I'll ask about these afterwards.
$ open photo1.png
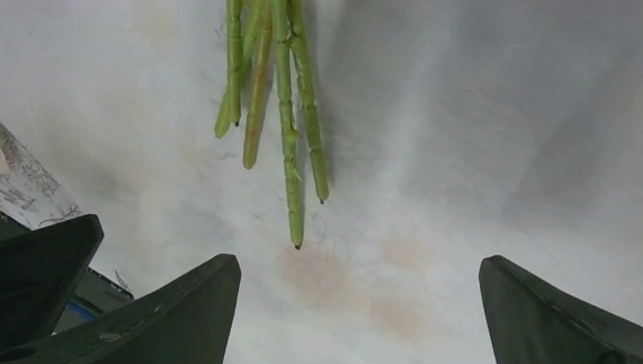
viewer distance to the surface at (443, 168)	0.17 m.
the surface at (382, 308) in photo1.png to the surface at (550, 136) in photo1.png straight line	0.11 m.
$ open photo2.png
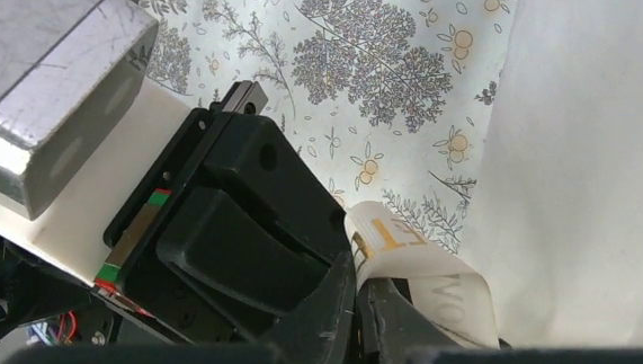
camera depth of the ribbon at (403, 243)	0.12 m.
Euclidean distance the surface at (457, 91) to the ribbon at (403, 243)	0.18 m.
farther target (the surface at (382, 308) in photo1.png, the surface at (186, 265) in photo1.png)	The surface at (186, 265) in photo1.png.
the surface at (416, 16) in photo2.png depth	0.30 m.
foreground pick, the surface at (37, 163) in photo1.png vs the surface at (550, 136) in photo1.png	The surface at (550, 136) in photo1.png.
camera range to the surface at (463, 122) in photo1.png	0.15 m.
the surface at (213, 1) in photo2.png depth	0.40 m.
